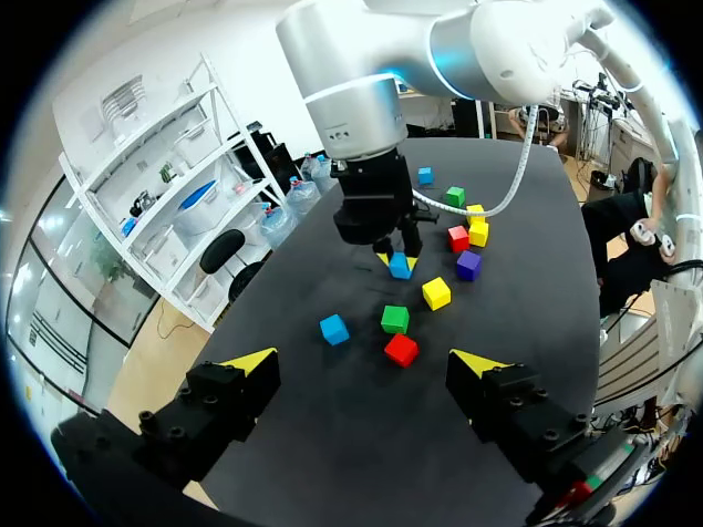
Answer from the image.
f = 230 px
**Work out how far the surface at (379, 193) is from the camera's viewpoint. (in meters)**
Looking through the camera, the surface at (379, 193) is about 0.251 m away.

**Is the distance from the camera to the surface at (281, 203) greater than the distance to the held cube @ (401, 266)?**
yes

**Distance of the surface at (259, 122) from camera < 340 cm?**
yes

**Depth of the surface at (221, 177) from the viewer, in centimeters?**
The surface at (221, 177) has a depth from the camera of 174.8 cm.

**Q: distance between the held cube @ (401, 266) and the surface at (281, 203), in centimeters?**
The surface at (281, 203) lies at a distance from the held cube @ (401, 266) of about 163.6 cm.

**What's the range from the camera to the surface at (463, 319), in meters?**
Measured from the camera, the surface at (463, 319) is 0.292 m away.

